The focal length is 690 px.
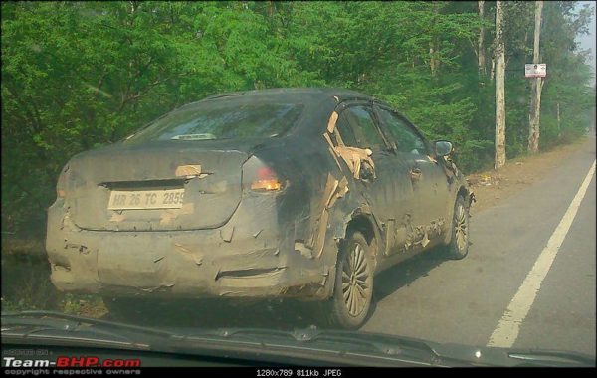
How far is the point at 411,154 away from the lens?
20.6 feet

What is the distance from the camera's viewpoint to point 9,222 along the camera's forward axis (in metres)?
6.83

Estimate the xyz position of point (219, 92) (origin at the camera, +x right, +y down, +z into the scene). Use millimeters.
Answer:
(-946, -1161, 8234)

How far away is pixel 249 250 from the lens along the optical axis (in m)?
4.09

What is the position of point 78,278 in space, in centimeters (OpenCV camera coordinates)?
(-141, 57, 441)

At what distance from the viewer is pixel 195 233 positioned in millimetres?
4148

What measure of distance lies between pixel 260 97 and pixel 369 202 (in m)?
1.23

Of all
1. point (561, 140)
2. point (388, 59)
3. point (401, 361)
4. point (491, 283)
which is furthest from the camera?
point (561, 140)

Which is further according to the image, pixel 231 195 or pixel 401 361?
pixel 231 195

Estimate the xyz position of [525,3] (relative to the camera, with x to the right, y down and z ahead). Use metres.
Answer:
(7.47, -6.10, 22.62)

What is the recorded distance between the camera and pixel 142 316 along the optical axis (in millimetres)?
5305

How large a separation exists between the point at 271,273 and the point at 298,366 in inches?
37.9

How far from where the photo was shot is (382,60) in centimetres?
1262

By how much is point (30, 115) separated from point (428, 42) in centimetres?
895

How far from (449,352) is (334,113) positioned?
7.64ft

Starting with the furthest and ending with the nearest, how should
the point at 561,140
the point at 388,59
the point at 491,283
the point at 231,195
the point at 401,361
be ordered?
the point at 561,140 → the point at 388,59 → the point at 491,283 → the point at 231,195 → the point at 401,361

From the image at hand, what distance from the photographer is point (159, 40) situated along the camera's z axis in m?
7.48

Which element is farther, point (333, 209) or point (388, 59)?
point (388, 59)

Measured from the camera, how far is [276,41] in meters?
9.77

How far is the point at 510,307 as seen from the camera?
214 inches

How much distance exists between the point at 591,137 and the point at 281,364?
2355 cm

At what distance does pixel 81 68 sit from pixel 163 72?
1.15 m

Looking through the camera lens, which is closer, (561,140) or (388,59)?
(388,59)
